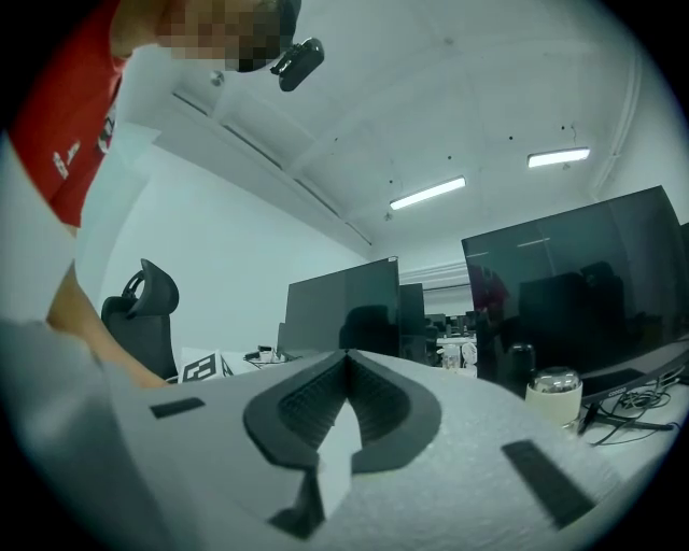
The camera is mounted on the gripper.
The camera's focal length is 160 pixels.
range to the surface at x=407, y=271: 3.3 m
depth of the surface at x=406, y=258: 3.6 m
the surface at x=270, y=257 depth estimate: 2.1 m
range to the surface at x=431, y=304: 3.3 m
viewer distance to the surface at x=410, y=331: 0.7 m
